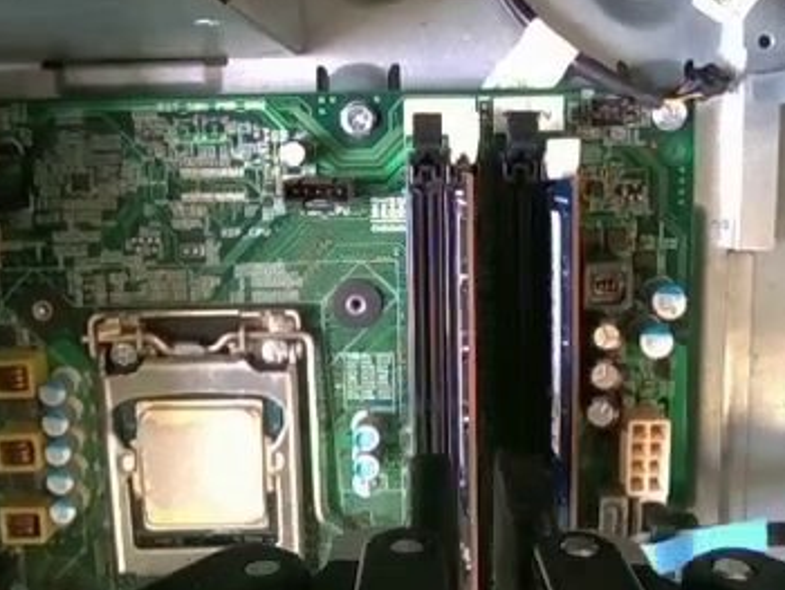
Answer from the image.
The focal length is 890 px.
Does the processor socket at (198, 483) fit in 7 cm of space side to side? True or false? true
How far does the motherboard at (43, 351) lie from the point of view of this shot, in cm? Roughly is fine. around 21 cm
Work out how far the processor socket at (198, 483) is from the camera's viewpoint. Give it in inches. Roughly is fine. around 8 in
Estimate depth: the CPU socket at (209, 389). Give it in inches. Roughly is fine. around 8 in
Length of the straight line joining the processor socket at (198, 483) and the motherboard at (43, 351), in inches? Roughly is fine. around 2 in
